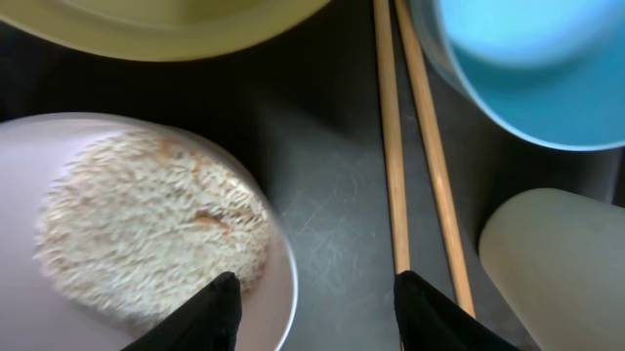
**Question:** How far is it from the fingertips to the yellow plate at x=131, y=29?
**Answer:** 0.108 m.

**Question:** How far is it from the fingertips to the bowl at x=46, y=323?
**Answer:** 0.130 m.

**Question:** How far is it from the fingertips to the rice?
**Answer:** 0.085 m.

